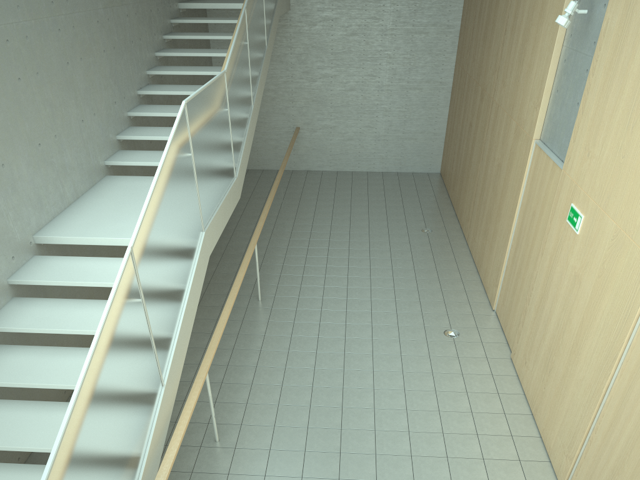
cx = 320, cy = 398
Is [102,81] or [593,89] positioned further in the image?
[102,81]

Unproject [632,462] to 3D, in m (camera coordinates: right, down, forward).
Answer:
(2.04, 0.42, 3.47)

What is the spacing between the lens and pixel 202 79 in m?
9.74

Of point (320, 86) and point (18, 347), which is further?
point (320, 86)

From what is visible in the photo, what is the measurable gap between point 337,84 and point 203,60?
259 centimetres

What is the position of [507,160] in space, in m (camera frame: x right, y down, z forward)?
(2.28, -2.90, 6.46)

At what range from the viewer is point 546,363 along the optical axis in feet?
16.2

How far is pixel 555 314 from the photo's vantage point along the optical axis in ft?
15.6

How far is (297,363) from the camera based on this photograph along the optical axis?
5939 mm

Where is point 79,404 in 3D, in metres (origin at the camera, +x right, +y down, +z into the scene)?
(-1.17, 0.03, 2.59)

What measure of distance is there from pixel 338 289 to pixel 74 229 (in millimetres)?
3501

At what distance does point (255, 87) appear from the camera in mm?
6777

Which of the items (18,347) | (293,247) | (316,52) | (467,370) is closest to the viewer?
(18,347)

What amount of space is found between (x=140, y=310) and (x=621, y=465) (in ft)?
10.9

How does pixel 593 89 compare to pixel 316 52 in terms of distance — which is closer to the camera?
pixel 593 89

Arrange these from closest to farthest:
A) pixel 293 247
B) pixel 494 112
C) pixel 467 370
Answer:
pixel 467 370, pixel 494 112, pixel 293 247

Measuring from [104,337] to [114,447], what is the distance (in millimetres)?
623

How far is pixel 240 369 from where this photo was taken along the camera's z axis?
5.86 meters

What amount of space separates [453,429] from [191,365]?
291 centimetres

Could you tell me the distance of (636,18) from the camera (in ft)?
11.7

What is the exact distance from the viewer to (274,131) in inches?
436

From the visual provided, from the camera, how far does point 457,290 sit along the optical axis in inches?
287

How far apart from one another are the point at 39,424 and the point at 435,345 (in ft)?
13.9
